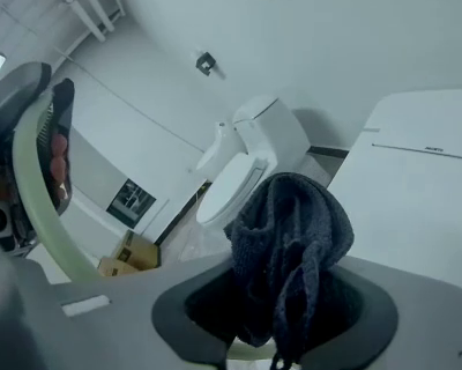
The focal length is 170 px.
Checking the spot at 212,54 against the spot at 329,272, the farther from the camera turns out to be the spot at 212,54.
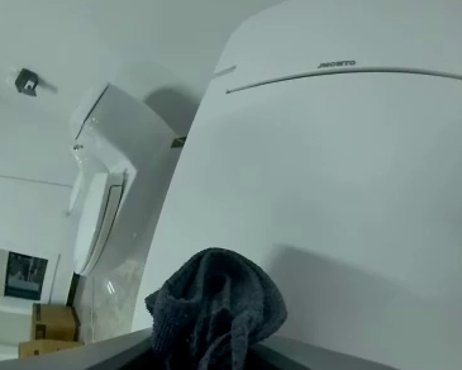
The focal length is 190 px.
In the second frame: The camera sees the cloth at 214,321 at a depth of 7 cm.
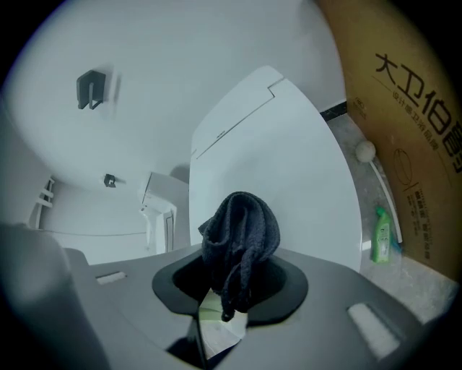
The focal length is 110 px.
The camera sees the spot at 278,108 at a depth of 17 cm.
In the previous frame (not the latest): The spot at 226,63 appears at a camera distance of 29 cm.
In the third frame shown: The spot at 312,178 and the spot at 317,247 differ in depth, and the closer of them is the spot at 317,247.
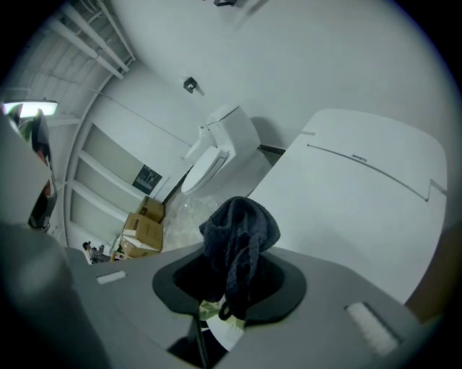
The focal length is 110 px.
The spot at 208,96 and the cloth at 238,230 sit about 145 cm from each other.
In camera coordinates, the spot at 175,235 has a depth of 141 cm.
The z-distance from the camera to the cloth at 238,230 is 9 cm.
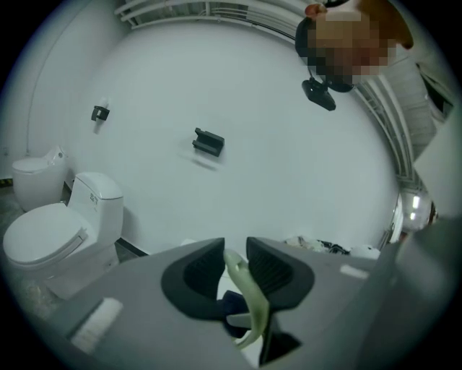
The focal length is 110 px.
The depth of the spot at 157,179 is 65 cm.
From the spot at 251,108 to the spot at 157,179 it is 81 cm.
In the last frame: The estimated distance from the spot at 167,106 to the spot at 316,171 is 123 cm.
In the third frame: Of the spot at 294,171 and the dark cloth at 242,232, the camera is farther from the spot at 294,171.
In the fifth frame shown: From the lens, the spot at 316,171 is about 73 cm away.
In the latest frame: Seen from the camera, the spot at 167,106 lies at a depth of 61 cm.
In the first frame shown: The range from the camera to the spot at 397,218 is 19 cm.
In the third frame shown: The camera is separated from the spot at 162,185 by 70 cm.
